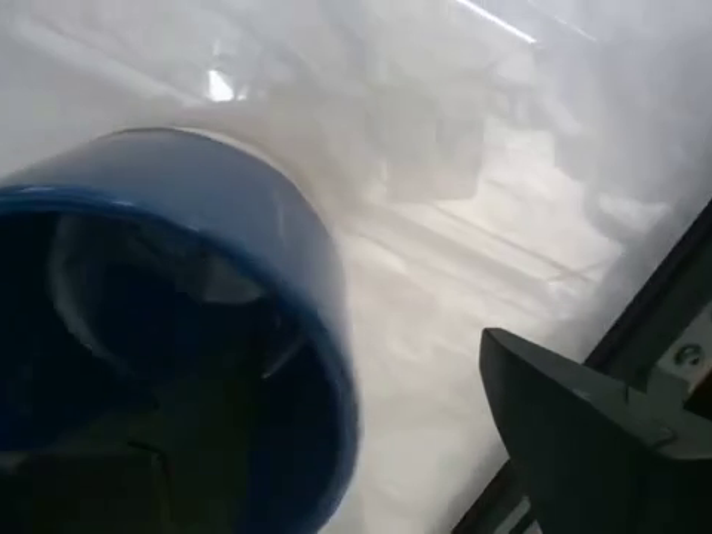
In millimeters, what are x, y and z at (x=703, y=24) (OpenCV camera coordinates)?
(108, -75, 152)

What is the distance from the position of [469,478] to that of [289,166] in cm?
16.1

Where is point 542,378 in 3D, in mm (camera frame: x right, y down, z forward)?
(32, 19, 83)

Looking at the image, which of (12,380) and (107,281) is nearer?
(12,380)

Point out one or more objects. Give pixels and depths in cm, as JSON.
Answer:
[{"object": "dark blue mug", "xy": [120, 327], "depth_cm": 17.0}]

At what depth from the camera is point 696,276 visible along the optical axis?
169 mm

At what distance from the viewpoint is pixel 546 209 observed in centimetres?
17.3

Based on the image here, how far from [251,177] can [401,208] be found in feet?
0.194

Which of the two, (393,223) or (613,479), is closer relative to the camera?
(613,479)

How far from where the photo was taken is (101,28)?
0.142m

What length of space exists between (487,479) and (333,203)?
147 mm

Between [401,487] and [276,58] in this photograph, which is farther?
[401,487]

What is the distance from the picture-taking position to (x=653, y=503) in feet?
0.198

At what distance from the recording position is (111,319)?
169 mm

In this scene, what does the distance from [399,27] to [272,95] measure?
45 millimetres

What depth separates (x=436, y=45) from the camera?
0.150m

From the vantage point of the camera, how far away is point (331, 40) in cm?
14.8

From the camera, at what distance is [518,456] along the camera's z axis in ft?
0.302
